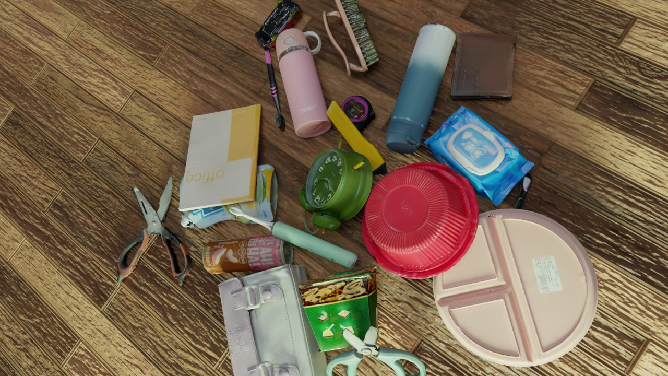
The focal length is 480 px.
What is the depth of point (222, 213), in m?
0.848
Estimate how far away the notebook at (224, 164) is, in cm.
87.9
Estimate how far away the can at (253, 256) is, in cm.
81.6
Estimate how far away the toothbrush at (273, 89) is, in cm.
91.0
